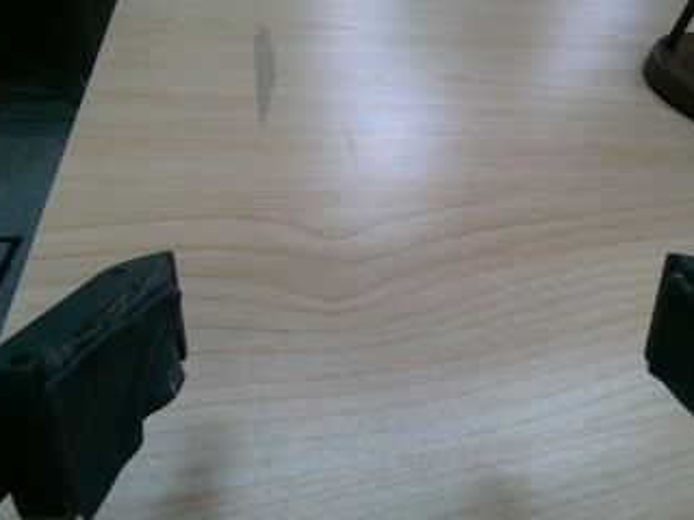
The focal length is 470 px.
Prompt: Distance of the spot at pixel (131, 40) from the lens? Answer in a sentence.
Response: The depth is 9.2 inches.

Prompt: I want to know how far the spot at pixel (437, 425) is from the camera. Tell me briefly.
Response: Looks like 4.7 inches.

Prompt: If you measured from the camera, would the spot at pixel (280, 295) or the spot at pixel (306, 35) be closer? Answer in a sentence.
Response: The spot at pixel (280, 295) is closest.

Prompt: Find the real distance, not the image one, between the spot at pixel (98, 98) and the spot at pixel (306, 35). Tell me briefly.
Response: Roughly 4.4 inches.

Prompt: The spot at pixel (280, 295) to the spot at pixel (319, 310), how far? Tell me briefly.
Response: 0.5 inches or so.

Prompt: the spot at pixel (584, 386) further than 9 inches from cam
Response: no

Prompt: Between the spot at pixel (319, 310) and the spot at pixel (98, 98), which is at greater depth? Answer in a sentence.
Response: That would be the spot at pixel (98, 98).

